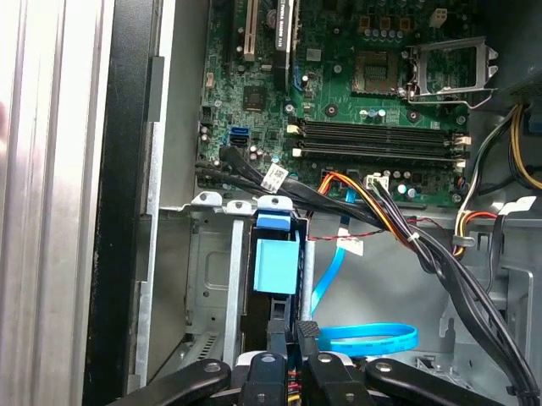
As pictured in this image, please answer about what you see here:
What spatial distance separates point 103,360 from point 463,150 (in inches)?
12.16

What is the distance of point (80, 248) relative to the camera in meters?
0.332

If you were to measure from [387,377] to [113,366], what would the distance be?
4.73 inches

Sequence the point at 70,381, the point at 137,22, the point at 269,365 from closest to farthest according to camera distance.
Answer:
1. the point at 269,365
2. the point at 137,22
3. the point at 70,381

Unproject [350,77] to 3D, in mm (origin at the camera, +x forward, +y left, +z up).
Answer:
(308, -75, 119)

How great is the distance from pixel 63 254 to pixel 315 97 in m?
0.290

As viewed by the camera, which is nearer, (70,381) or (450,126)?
(450,126)

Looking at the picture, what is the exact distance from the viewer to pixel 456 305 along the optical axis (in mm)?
209

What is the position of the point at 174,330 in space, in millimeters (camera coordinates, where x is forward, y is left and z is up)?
(275, 77, -101)

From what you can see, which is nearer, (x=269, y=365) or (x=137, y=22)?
(x=269, y=365)

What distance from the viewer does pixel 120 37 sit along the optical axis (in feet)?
0.507

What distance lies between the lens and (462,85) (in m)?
0.301

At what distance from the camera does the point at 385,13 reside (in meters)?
0.307

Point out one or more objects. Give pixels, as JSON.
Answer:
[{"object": "blue flat cable", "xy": [373, 338]}]

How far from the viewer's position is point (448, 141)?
0.295 metres

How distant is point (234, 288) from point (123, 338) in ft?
0.182

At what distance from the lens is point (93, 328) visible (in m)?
0.152

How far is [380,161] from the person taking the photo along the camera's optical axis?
0.294 metres
